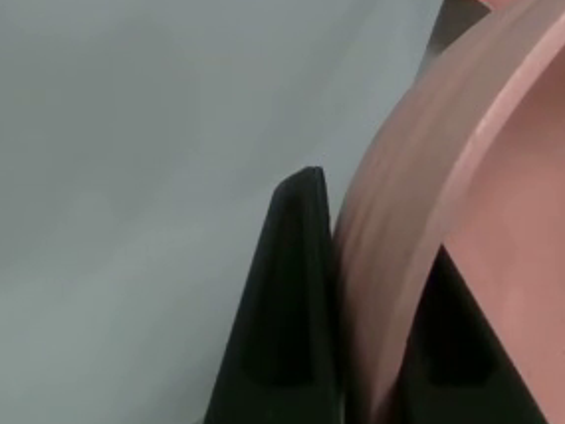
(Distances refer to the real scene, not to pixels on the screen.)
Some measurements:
direct distance pixel (x=343, y=66)–pixel (x=409, y=131) = 19.8 centimetres
pixel (x=393, y=312) camera range = 8.0 centimetres
pixel (x=98, y=115)/pixel (x=343, y=66) farther from lens = pixel (x=343, y=66)
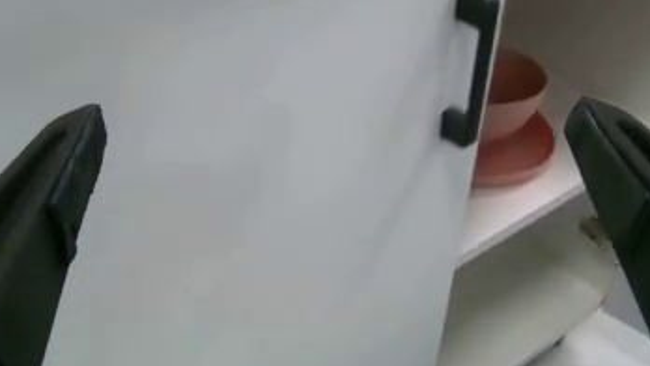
direct distance pixel (x=454, y=307)–pixel (x=159, y=8) = 70.5 centimetres
pixel (x=600, y=262) camera range = 85.1 centimetres
pixel (x=454, y=307)/pixel (x=159, y=8) farther from lens = pixel (x=454, y=307)
